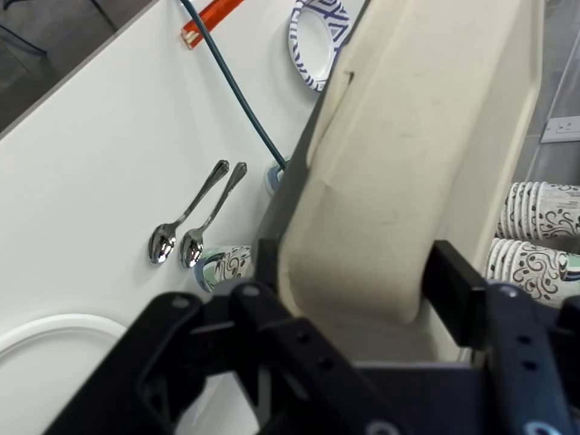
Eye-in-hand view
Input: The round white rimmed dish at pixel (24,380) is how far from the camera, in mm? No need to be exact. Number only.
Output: 414
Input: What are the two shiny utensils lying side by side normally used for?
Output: They are spoons, normally used for eating or stirring food.
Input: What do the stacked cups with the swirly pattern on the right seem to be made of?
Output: Printed paper
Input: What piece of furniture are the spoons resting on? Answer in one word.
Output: Table
